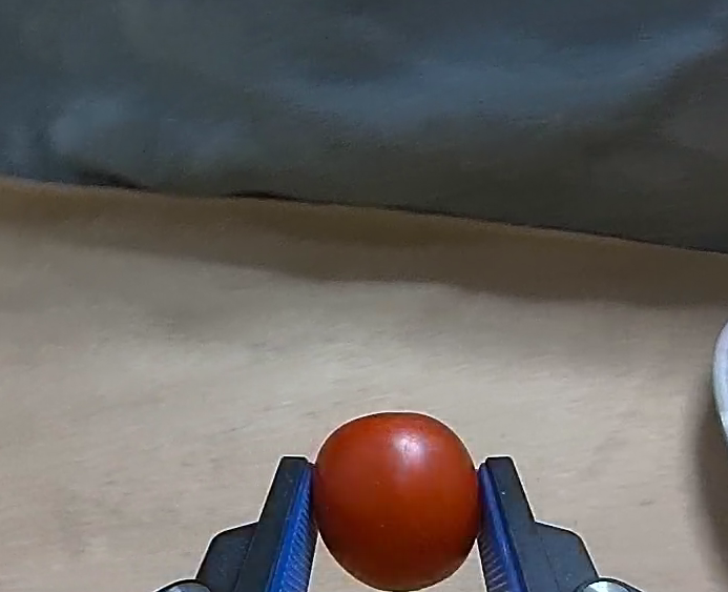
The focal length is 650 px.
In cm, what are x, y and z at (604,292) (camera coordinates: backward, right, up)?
(-29.0, 11.3, 0.2)

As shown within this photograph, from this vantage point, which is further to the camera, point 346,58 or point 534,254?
point 534,254

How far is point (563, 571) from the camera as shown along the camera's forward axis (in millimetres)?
83

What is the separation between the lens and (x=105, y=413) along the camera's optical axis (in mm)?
201

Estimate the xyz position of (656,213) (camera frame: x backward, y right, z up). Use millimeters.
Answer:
(-285, 139, 40)

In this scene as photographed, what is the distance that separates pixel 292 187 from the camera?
263 mm

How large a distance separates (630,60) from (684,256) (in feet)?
0.40

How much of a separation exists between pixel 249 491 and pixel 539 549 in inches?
4.88

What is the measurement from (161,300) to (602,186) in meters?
0.19

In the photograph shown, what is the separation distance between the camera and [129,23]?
0.22 metres

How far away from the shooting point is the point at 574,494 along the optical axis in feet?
0.70

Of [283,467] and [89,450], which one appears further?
[89,450]

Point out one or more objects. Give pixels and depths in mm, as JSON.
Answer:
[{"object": "grey cushion", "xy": [304, 31], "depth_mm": 219}, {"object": "red tomato", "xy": [395, 501], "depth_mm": 101}, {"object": "tan blanket", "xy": [11, 389], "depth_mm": 197}]

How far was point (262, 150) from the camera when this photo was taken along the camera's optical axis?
0.806ft

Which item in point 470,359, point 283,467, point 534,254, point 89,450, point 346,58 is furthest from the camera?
point 534,254

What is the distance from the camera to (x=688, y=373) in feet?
0.88

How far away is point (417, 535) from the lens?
100 millimetres

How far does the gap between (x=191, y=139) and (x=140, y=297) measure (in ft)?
0.21
